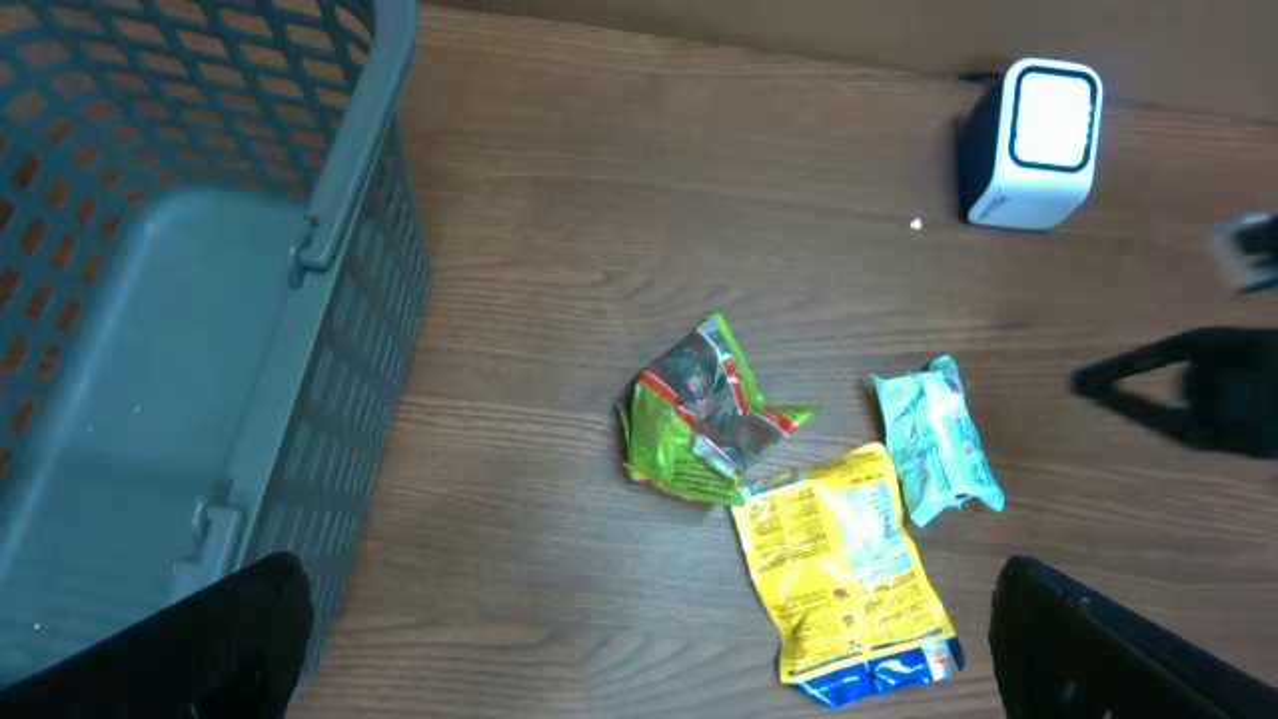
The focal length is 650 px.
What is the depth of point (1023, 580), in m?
0.083
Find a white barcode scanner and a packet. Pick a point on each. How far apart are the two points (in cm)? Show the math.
White barcode scanner: at (1031, 128), depth ~ 54.6 cm
Packet: at (849, 600), depth ~ 47.7 cm
Offset in the image plane ~ 41.4 cm
Depth offset = 54.6 - 47.7 = 6.9 cm
Distance = sqrt(offset in the image plane**2 + depth offset**2) = sqrt(41.4**2 + 6.9**2) = 42.0 cm
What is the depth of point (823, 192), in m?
0.594
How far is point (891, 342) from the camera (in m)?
0.558
